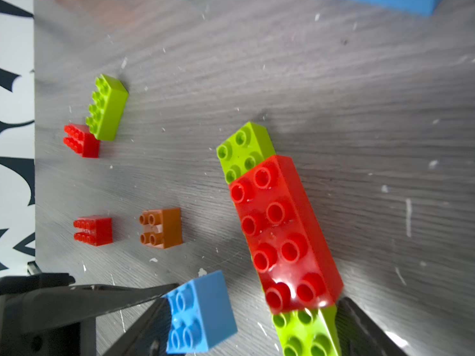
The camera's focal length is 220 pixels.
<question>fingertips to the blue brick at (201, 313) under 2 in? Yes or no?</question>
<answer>yes</answer>
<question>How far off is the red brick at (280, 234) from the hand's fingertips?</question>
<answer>The fingertips are 1.3 in from the red brick at (280, 234).</answer>
